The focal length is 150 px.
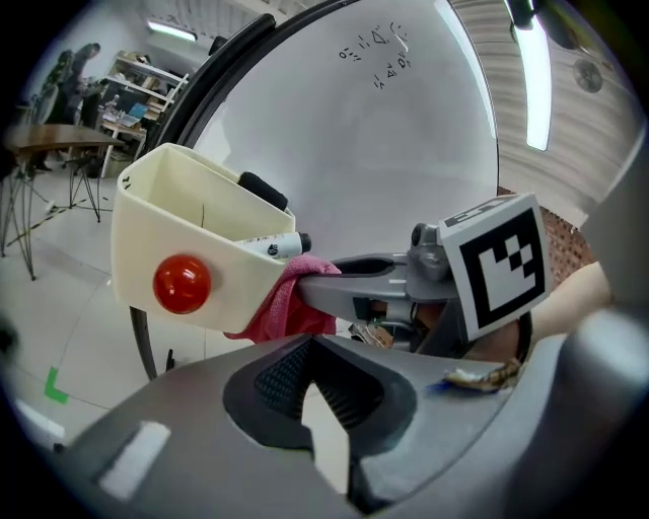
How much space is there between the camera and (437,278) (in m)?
0.092

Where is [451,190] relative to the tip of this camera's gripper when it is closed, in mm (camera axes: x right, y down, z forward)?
(523, -353, 423)

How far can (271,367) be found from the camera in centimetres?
6.2

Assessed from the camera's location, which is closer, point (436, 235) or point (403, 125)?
point (436, 235)

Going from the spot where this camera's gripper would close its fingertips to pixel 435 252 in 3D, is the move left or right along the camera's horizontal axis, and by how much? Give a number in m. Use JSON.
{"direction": "right", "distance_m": 0.072}

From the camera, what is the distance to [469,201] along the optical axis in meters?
0.540

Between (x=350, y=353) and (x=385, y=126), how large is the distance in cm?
70.0

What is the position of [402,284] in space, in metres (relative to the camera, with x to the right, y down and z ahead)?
(0.052, 0.019, 0.103)

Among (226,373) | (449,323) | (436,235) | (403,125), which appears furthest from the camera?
(403,125)

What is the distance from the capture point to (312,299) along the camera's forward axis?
13.2 centimetres

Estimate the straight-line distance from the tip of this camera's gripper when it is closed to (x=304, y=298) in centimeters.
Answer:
4.5

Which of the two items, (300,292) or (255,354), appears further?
(300,292)

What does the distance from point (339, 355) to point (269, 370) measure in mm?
38

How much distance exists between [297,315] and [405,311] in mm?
101

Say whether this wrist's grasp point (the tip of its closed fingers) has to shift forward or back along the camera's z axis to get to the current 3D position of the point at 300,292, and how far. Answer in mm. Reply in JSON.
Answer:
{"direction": "forward", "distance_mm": 28}

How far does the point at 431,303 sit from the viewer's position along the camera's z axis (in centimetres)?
8.5

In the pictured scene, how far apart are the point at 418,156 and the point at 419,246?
1.979ft

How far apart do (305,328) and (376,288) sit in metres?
0.090

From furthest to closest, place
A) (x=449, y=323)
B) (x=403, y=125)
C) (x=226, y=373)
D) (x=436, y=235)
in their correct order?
(x=403, y=125) → (x=436, y=235) → (x=449, y=323) → (x=226, y=373)

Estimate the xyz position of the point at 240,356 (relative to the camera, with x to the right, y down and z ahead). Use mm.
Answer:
(-47, 52, 66)

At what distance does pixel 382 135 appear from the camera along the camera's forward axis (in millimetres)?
472

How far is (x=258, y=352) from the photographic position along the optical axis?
72 millimetres

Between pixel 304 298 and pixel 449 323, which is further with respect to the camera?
pixel 304 298

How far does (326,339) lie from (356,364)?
1.39 inches

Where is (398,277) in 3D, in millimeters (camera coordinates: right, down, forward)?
(52, 15, 111)

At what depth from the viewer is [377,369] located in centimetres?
6.0

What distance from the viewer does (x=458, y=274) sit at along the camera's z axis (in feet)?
0.227
